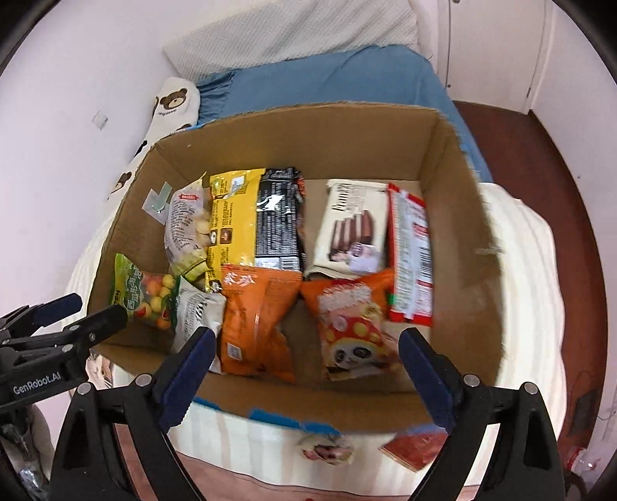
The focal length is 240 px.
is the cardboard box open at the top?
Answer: Yes, the top is open and you can see inside.
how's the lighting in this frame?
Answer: Bright and fairly even.
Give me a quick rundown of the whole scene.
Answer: An open cardboard box holding assorted snack packets sits on a light striped surface, with a couple more packets lying in front of it. Black robot gripper fingers reach in from the bottom, and another gripper arm is visible at the left. Behind the box there's blue bedding, white walls and a dark reddish floor.
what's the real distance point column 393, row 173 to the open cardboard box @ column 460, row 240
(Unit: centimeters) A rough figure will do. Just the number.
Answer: 13
